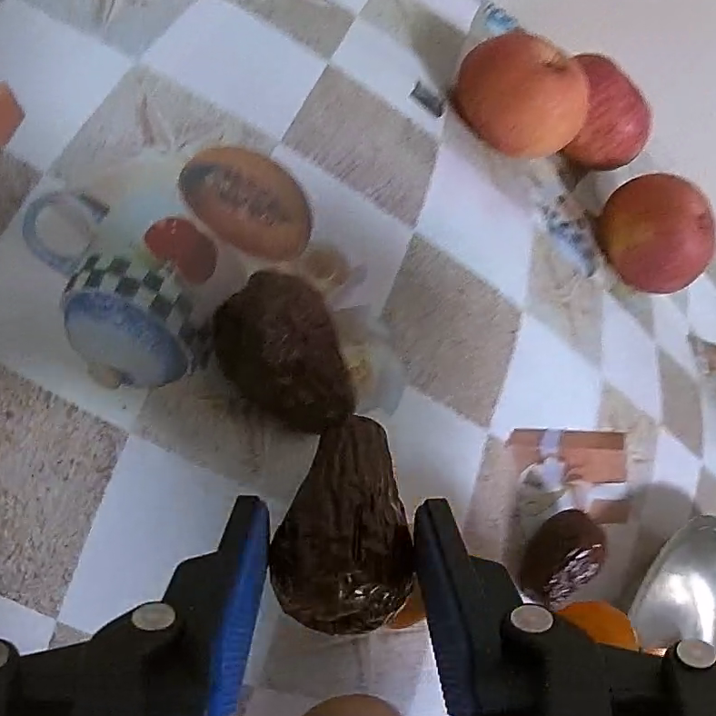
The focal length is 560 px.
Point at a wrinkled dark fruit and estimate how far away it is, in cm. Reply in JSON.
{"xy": [277, 346], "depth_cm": 16.0}
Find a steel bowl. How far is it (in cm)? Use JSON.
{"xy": [696, 592], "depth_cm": 30.3}
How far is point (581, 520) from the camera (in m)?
0.22
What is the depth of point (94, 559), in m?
0.14
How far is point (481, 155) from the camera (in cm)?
27.5
